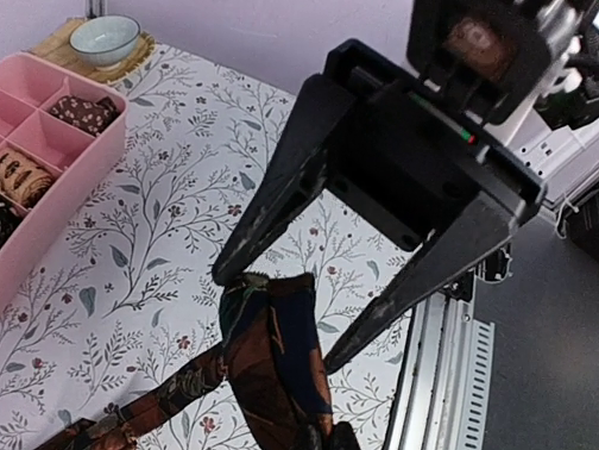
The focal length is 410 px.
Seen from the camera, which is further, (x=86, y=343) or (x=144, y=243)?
(x=144, y=243)

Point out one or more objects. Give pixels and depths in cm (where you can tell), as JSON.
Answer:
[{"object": "small bowl", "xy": [105, 36], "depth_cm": 55.9}, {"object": "tie", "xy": [269, 369]}]

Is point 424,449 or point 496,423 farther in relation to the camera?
point 496,423

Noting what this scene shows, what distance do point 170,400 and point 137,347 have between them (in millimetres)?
65

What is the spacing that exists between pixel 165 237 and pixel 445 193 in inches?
14.83

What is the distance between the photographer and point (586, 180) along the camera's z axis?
629 mm

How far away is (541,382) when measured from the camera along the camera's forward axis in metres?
0.48

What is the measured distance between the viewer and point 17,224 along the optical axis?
0.36m

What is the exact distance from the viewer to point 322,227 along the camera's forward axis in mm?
527

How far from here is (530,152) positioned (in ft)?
1.36

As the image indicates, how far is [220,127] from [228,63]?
219 mm

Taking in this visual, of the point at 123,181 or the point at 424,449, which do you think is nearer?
the point at 424,449

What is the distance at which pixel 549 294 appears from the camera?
580mm

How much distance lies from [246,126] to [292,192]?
482 millimetres

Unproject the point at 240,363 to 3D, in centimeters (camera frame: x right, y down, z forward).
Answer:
(-1.7, 3.9, 10.8)

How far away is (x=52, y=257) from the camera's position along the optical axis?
402 millimetres

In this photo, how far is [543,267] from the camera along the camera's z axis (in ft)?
2.00

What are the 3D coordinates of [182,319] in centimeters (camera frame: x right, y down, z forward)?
(-12.5, 10.0, 41.2)
